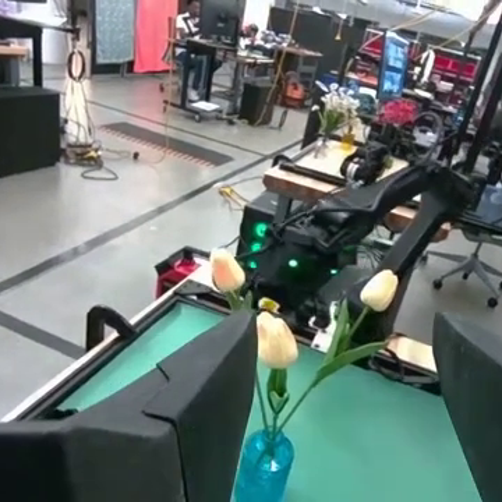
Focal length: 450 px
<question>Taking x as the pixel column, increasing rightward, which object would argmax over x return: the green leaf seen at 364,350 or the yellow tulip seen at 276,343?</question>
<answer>the green leaf</answer>
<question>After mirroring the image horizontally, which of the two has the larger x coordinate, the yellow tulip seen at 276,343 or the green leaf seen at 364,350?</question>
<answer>the yellow tulip</answer>
